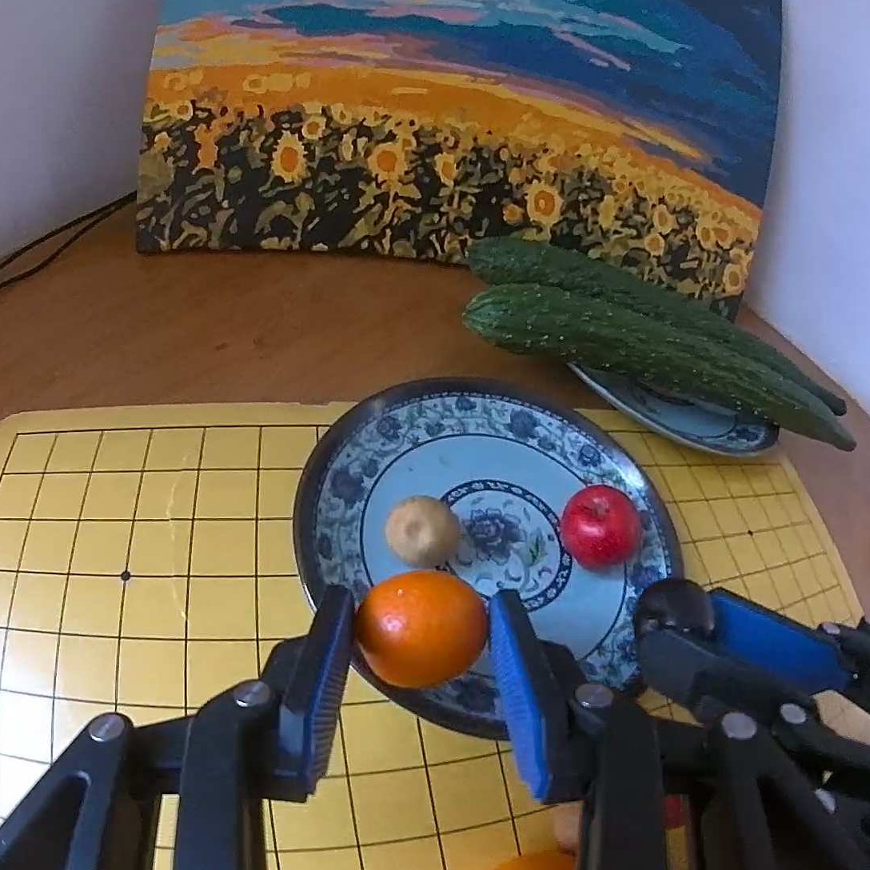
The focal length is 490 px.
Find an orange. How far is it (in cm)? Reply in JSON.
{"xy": [421, 623], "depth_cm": 10.9}
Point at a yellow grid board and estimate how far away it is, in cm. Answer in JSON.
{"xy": [119, 562], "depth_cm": 14.5}
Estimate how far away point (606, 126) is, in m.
0.26
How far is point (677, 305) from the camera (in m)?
0.23
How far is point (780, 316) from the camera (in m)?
0.41
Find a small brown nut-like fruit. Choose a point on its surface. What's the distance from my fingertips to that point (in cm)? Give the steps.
Where the fingertips would meet: pixel (414, 600), depth: about 13.1 cm
Small brown nut-like fruit: pixel (421, 529), depth: about 15.0 cm
Forward = object depth - fingertip depth = 15.0 - 13.1 = 1.9 cm
Right of the fingertips: about 0.2 cm
Down from the fingertips: about -1.7 cm
Distance = sqrt(forward^2 + right^2 + down^2) = sqrt(1.9^2 + 0.2^2 + (-1.7)^2) = 2.6 cm
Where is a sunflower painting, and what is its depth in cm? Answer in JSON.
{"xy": [417, 93], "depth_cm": 24.0}
